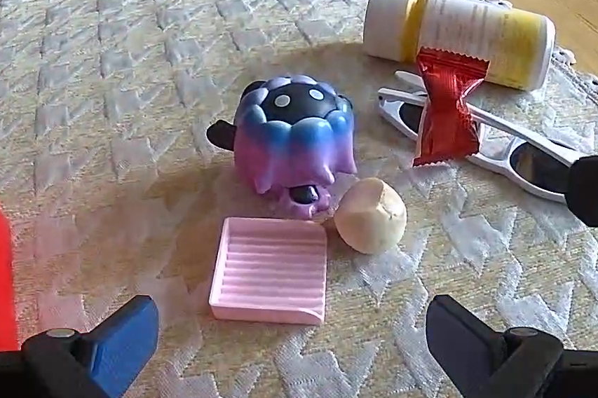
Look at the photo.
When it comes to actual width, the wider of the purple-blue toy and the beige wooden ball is the purple-blue toy.
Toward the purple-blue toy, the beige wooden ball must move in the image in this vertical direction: up.
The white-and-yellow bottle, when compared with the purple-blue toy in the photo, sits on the right.
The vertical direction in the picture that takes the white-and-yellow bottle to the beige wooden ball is down.
